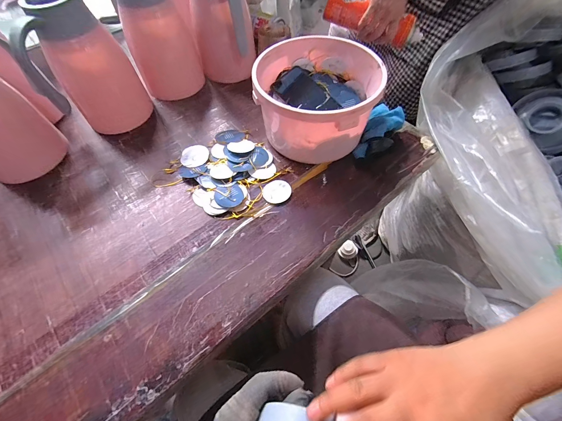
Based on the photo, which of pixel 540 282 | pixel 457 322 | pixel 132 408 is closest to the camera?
pixel 132 408

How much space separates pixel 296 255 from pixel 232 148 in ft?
0.810

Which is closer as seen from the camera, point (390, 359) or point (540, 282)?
point (390, 359)

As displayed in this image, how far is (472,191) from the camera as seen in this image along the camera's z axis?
0.481 m

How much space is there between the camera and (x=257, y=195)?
0.484 metres

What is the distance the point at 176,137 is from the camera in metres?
0.576

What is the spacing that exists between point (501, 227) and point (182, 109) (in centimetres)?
67.5

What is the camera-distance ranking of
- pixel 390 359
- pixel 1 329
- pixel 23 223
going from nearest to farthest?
1. pixel 390 359
2. pixel 1 329
3. pixel 23 223

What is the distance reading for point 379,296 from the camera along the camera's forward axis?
0.752 metres

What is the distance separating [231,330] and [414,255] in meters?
0.639

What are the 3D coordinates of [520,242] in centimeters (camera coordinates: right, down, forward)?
(38.3, 5.1, 43.4)

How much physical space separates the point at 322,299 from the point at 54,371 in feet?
1.241

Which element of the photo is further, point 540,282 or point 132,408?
point 540,282

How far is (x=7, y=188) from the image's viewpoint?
1.714ft

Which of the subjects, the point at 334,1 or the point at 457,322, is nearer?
the point at 334,1

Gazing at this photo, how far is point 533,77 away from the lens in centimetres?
66.7

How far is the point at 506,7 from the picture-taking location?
59.5cm

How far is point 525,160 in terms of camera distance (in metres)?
0.544

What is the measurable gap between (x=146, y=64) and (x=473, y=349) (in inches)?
28.51

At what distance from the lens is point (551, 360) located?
0.214m

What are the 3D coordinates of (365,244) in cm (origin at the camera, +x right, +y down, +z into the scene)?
(37.2, 15.0, 119.4)

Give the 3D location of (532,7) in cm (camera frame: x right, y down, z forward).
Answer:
(53.4, -43.2, 57.6)

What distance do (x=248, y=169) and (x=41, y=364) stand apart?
1.335 ft
